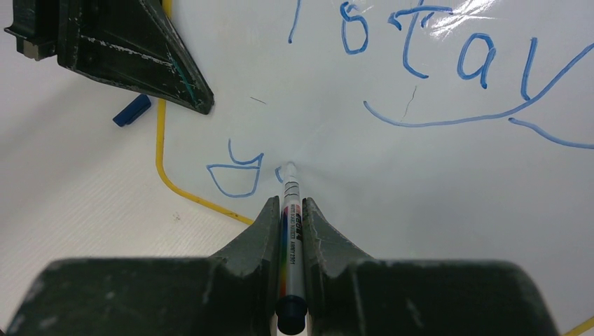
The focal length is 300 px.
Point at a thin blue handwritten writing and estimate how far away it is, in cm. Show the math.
Pixel: (483, 70)
Edges: (460, 54), (491, 62)
Size in pixels = √((491 - 460)² + (62 - 54)²) = 32 px
Real size ≈ 1.6 cm
Distance = focal length · real size / size in pixels = 300 · 1.6 / 32 = 15.0 cm
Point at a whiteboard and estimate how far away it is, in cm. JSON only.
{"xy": [422, 101], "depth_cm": 17.8}
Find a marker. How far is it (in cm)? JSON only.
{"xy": [291, 304], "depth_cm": 8.3}
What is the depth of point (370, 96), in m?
0.18
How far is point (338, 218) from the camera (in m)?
0.23
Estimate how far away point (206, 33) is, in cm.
19.1
